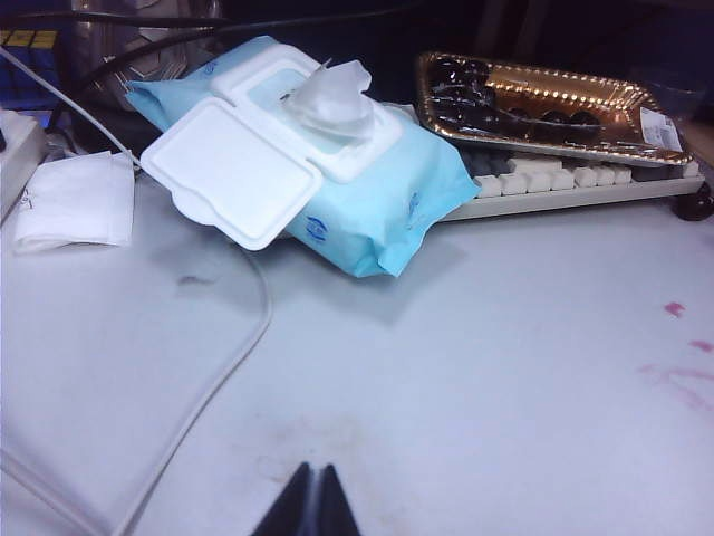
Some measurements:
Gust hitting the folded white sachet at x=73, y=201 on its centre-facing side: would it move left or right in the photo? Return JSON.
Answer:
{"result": "left"}
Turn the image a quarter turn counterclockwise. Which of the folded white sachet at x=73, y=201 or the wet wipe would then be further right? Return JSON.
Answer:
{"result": "the folded white sachet"}
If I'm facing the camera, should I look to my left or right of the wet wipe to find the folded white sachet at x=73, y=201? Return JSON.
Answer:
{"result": "right"}
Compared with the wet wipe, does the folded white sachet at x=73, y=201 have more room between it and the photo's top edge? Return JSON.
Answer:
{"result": "yes"}
